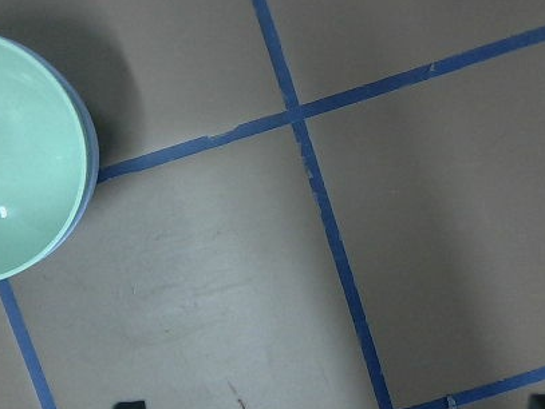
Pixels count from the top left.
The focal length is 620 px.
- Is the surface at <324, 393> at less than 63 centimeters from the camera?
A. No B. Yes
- B. Yes
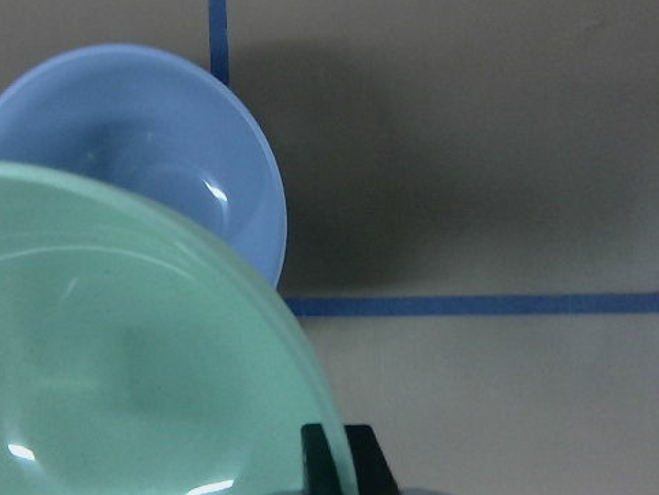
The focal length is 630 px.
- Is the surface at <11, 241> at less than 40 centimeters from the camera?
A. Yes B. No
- A. Yes
